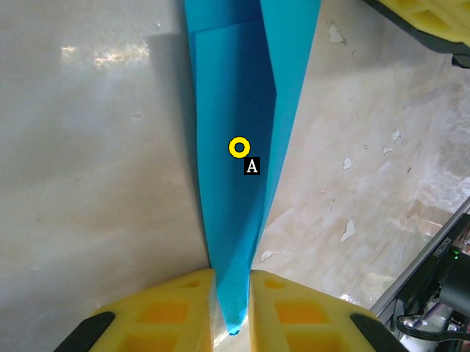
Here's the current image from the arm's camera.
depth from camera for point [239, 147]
7.8cm
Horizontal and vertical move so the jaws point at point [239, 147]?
0.2cm to the right, 4.5cm up
